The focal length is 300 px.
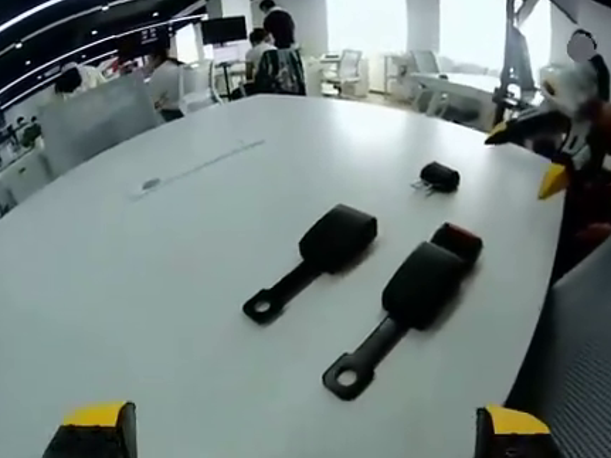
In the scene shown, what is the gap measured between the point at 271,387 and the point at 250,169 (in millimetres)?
379

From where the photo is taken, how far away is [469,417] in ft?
0.52

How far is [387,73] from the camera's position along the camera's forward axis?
3751mm

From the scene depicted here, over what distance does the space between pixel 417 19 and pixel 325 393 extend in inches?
174.35

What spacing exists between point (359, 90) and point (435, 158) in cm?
402.1

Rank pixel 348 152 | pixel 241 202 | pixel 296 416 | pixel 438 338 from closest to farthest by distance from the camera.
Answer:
pixel 296 416 < pixel 438 338 < pixel 241 202 < pixel 348 152

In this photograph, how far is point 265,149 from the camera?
0.57m

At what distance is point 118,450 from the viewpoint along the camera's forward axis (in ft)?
0.19

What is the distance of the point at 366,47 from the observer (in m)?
3.77

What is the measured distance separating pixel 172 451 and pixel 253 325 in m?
0.13

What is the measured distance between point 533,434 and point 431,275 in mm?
179

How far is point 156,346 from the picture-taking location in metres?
0.23

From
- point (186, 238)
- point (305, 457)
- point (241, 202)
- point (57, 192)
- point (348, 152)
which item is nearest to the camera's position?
point (305, 457)

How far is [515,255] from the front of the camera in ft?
0.94

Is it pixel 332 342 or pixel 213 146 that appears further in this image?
pixel 213 146

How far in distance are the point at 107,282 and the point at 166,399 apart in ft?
0.61

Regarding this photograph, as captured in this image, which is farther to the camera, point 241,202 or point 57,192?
point 57,192

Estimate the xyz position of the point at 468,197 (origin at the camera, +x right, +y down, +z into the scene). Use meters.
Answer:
(0.235, -0.050, 0.390)

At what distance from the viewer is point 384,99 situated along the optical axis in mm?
3767

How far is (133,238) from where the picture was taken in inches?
14.48

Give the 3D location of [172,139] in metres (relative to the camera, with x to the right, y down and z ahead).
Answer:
(-0.355, -0.248, 0.729)

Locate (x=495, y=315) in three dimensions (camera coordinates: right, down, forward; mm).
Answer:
(174, 74, 226)

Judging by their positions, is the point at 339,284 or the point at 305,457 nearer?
the point at 305,457
